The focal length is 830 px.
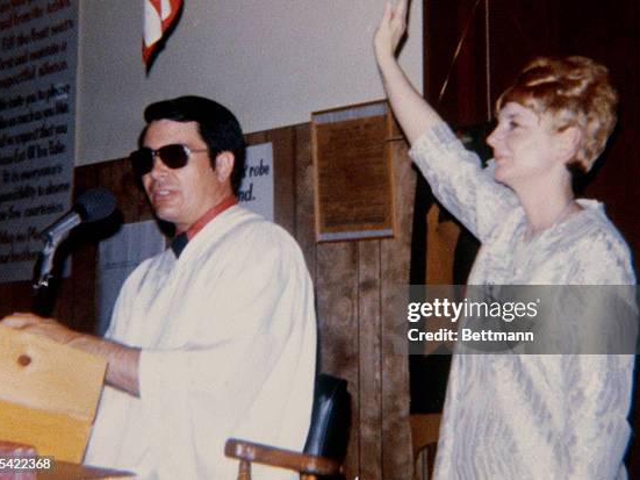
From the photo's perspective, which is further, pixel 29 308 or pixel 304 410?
pixel 29 308

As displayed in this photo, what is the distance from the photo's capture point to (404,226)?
320 cm

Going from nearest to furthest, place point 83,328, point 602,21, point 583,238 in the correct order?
point 583,238
point 602,21
point 83,328

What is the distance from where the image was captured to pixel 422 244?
3.01 metres

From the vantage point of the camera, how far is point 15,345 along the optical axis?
139 cm

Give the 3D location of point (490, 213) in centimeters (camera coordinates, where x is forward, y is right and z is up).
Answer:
(225, 46, 7)

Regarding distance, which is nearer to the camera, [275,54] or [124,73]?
[275,54]

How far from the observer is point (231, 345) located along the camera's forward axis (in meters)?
2.26

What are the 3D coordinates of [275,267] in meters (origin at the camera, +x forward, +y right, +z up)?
(2.45, -0.13, -0.08)

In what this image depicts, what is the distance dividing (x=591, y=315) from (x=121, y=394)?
138 cm

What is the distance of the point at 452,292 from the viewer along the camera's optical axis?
9.66ft

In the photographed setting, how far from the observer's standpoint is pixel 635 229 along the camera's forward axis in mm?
2574

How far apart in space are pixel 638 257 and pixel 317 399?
109 cm

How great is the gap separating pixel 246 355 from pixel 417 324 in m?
1.02

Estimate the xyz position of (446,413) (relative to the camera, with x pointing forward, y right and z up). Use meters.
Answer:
(2.08, 0.32, -0.43)

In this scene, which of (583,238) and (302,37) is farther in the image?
(302,37)

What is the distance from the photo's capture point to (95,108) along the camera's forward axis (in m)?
4.55

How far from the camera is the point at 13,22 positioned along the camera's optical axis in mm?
5187

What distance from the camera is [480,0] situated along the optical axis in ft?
10.1

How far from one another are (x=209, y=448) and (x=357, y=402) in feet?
3.65

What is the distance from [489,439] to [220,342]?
77 centimetres

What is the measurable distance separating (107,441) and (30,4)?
3538 mm

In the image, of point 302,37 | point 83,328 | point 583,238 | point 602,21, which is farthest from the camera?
point 83,328
